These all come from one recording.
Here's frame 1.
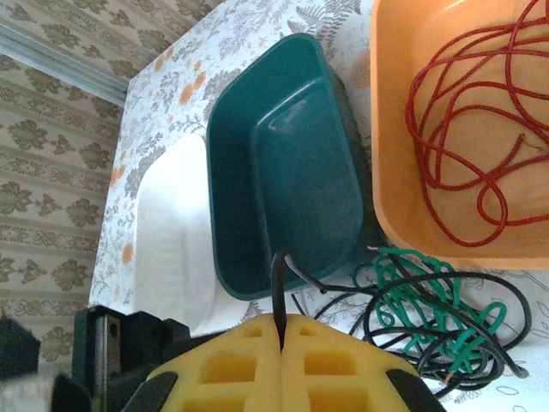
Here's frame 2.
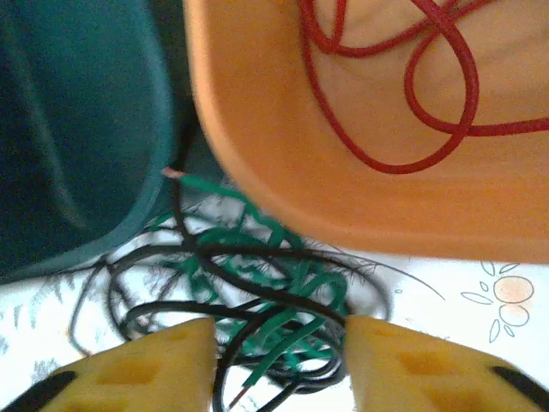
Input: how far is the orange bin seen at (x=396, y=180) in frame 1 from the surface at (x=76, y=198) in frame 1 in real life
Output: 75.2 centimeters
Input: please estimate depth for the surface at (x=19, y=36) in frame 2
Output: 21.3 centimeters
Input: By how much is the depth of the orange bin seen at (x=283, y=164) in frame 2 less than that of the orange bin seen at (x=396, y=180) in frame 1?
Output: 13.5 centimeters
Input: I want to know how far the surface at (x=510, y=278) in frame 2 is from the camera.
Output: 12.5 centimeters
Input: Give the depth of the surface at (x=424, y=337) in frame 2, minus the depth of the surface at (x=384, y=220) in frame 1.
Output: -14.3 centimeters
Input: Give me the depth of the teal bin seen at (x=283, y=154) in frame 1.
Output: 38.6 centimeters
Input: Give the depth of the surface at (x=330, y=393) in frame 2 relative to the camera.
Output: 16.0 centimeters
